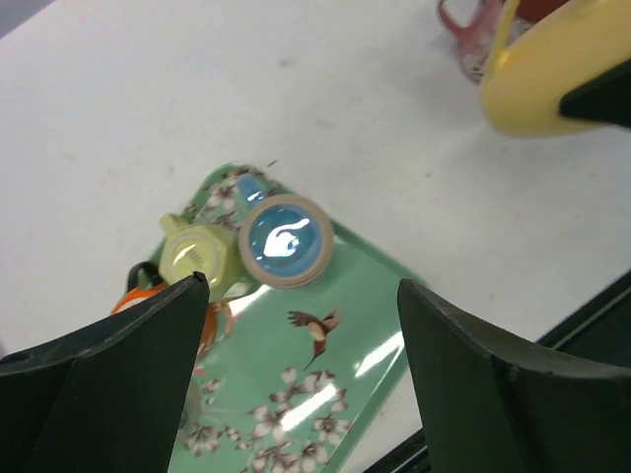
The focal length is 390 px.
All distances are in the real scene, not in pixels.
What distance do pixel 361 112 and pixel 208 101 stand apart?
0.613 ft

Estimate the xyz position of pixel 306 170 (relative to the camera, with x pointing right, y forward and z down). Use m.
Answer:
(-0.009, 0.458, -0.083)

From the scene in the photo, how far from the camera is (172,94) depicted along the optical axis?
1.563ft

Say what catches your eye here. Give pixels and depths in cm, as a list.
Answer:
- green tray (345, 345): 43.1 cm

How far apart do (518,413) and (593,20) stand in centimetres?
22.6

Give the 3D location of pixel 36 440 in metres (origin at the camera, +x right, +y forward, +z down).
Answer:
(-0.046, 0.063, 0.033)

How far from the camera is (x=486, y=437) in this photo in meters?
0.072

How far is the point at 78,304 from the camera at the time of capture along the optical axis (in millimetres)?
454

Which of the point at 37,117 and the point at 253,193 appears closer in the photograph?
the point at 253,193

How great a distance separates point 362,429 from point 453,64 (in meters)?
0.434

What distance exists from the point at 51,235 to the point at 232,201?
0.740ft

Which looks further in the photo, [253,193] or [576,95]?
[253,193]

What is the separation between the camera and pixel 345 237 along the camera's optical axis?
44.4cm

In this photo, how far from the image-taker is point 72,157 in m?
0.474

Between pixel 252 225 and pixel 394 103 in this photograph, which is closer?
pixel 252 225

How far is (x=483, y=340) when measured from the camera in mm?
85

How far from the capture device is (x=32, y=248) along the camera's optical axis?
46.4 cm

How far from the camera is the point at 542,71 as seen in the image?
22.3cm
